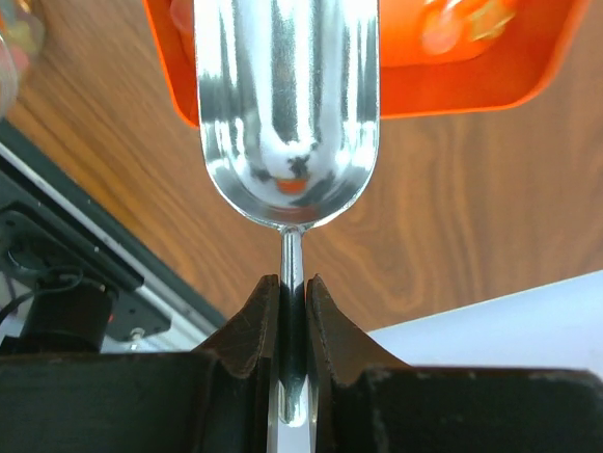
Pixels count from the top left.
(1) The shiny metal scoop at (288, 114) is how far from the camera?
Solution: 4.1 inches.
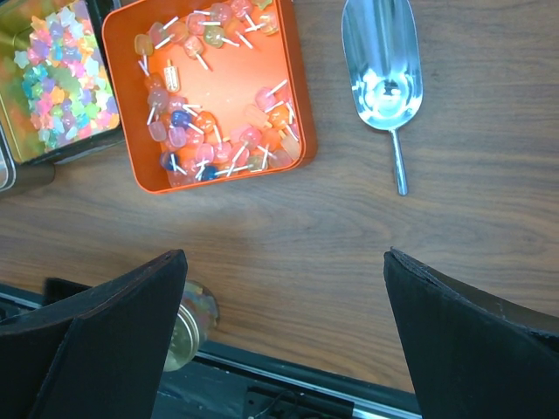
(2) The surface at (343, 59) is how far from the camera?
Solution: 13.2 inches.
